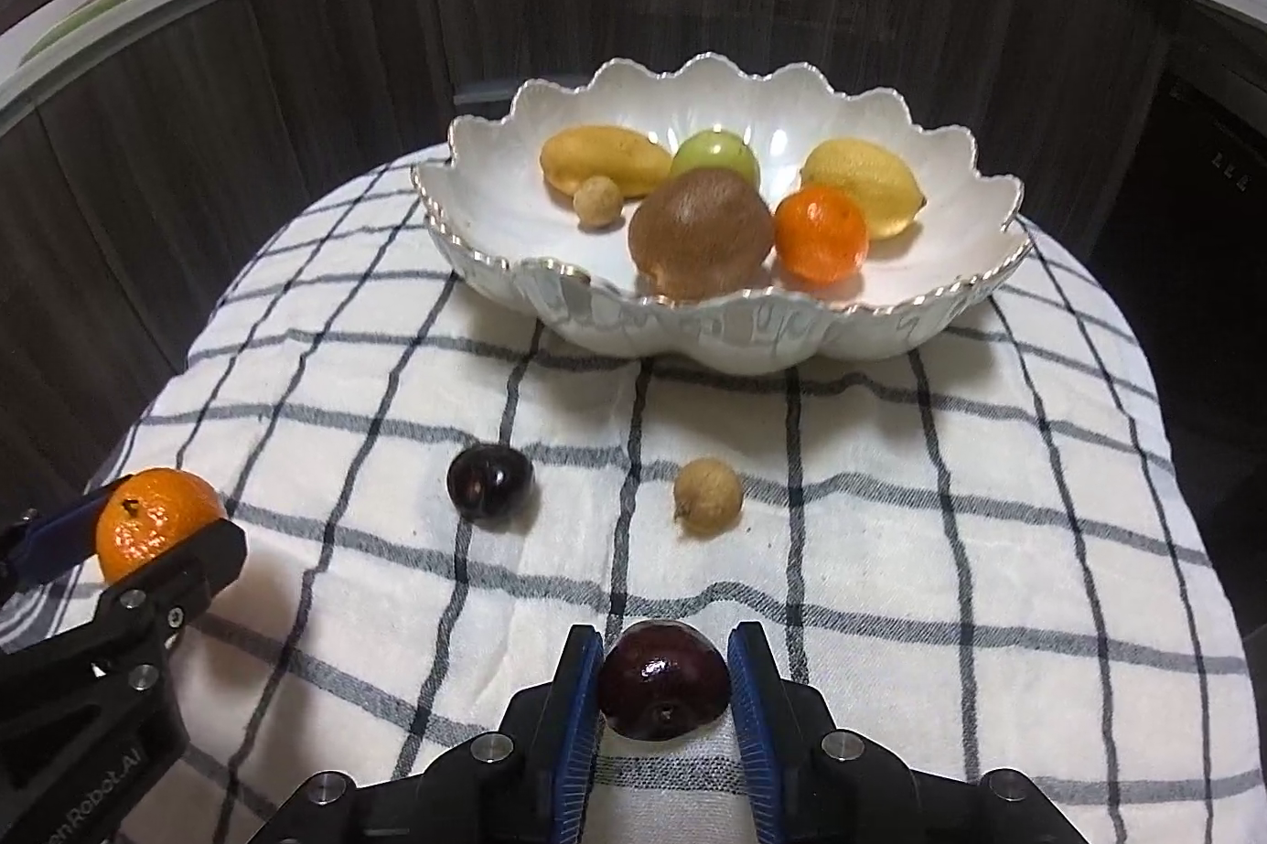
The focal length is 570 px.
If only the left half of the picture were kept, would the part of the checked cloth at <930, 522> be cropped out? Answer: Yes.
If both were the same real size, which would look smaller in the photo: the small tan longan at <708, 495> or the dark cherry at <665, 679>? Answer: The small tan longan.
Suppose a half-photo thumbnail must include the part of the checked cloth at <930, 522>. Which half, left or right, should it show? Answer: Right.
